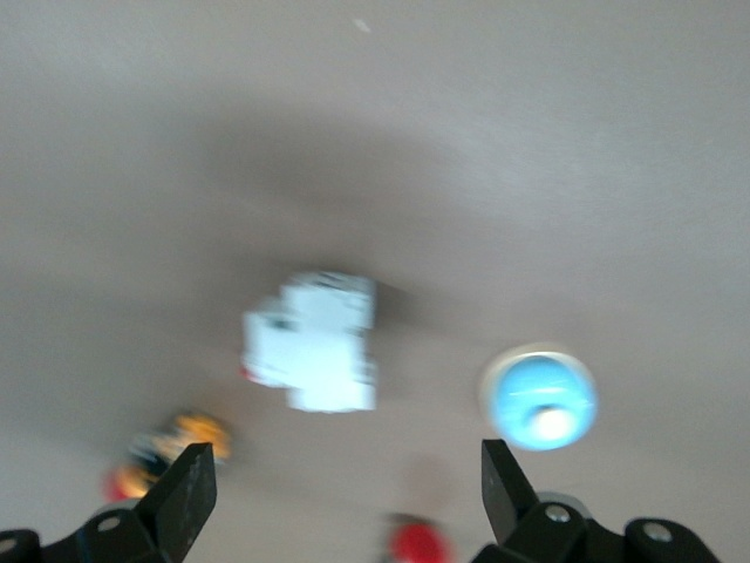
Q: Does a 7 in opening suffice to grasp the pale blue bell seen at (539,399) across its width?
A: yes
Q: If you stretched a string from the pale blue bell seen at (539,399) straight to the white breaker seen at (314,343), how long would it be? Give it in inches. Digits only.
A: 5.3
